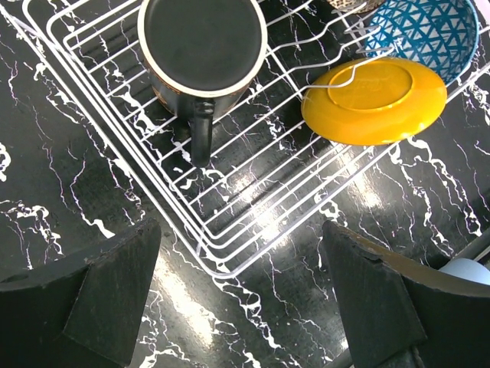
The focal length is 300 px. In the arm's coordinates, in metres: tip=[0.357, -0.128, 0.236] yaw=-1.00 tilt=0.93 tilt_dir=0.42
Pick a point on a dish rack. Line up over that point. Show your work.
Dish rack: pixel (276, 175)
Where the gripper would land: (207, 210)
Error right in the image ≈ 0.088 m
Error up in the image ≈ 0.045 m
Image right, in the arm's axes = (cos(yaw), sin(yaw)) = (cos(-1.00), sin(-1.00)) = (0.540, -0.841)
Image up, in the arm's axes = (-sin(yaw), cos(yaw)) = (0.841, 0.540)
Move = error right × image right + error up × image up = 0.088 × (0.540, -0.841) + 0.045 × (0.841, 0.540) = (0.085, -0.050) m
Target = tip + move = (0.357, -0.128) + (0.085, -0.050) = (0.442, -0.178) m
Length of the move = √(0.085² + (-0.050)²) = 0.099 m
Lined up before the move (within 0.02 m)? 0.099 ≥ 0.02, so no
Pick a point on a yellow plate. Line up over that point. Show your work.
Yellow plate: pixel (393, 99)
Where the gripper would land: (207, 210)
Error right in the image ≈ 0.176 m
Error up in the image ≈ 0.116 m
Image right, in the arm's axes = (cos(yaw), sin(yaw)) = (cos(-1.00), sin(-1.00)) = (0.540, -0.841)
Image up, in the arm's axes = (-sin(yaw), cos(yaw)) = (0.841, 0.540)
Move = error right × image right + error up × image up = 0.176 × (0.540, -0.841) + 0.116 × (0.841, 0.540) = (0.193, -0.085) m
Target = tip + move = (0.357, -0.128) + (0.193, -0.085) = (0.550, -0.213) m
Length of the move = √(0.193² + (-0.085)²) = 0.211 m
Lined up before the move (within 0.02 m)? 0.211 ≥ 0.02, so no
